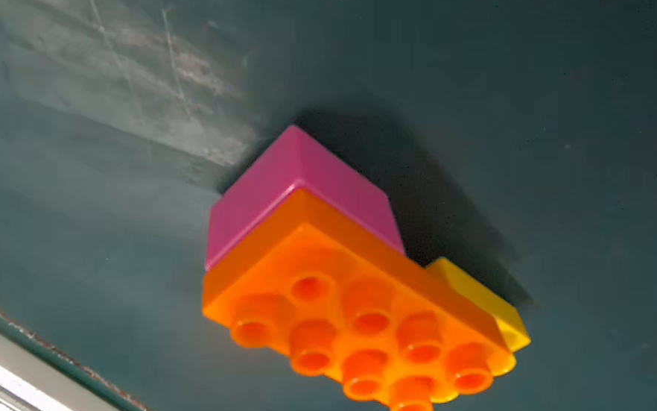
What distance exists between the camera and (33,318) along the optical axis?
0.487 ft

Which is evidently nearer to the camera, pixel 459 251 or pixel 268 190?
pixel 268 190

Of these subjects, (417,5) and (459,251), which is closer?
(417,5)

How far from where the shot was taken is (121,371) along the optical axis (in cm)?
16.1

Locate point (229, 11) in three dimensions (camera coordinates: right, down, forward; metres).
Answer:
(-0.021, -0.038, 0.103)

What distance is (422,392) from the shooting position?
0.12 m

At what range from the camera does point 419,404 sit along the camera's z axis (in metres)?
0.12

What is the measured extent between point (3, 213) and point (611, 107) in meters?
0.15

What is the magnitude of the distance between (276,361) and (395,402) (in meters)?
0.05

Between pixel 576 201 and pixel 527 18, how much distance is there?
43 mm

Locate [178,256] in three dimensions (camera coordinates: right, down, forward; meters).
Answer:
(-0.043, 0.014, 0.137)

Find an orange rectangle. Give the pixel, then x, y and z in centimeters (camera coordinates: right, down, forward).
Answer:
(358,324), at (0.5, 2.2, 10.8)

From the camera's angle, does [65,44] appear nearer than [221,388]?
Yes

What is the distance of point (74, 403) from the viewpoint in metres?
0.17

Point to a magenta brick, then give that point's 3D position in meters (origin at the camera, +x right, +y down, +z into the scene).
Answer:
[338,193], at (0.001, -0.002, 0.109)

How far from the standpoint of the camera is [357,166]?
0.12m

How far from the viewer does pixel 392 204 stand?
0.13 meters

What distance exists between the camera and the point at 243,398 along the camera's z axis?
16.9cm
